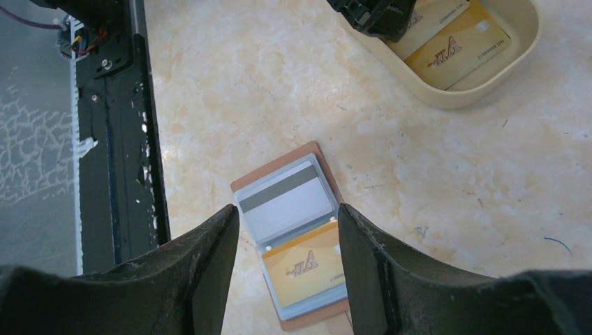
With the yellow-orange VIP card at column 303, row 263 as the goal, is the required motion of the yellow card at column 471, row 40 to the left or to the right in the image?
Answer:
Left.
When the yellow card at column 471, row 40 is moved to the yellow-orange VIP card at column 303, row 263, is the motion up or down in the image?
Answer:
Down.
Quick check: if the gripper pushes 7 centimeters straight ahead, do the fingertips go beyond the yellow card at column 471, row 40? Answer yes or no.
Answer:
No.
